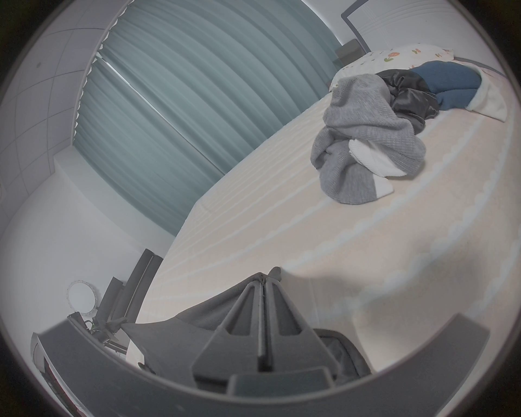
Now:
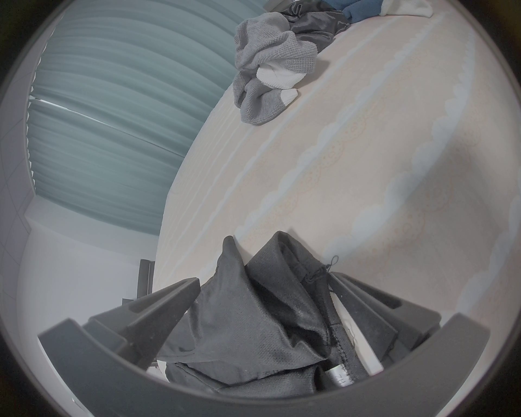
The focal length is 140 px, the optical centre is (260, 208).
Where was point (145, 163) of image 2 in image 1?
[185, 165]
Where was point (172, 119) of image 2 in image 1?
[224, 134]
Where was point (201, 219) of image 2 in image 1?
[241, 270]
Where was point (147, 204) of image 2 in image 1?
[172, 202]
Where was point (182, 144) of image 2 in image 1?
[226, 161]
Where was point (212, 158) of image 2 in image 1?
[265, 203]
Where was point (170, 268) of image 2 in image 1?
[180, 288]
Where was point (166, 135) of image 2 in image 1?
[214, 147]
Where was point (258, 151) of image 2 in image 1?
[337, 238]
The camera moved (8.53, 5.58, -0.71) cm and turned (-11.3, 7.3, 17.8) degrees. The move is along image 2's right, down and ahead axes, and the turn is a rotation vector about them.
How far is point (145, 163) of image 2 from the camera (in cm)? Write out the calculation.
Same point in image 1: (185, 165)
Lens distortion: too large to triangulate
Depth by eye ~ 122.9 cm
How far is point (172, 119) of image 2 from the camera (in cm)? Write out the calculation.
Same point in image 1: (224, 134)
Lens distortion: too large to triangulate
Depth by eye ~ 103.5 cm
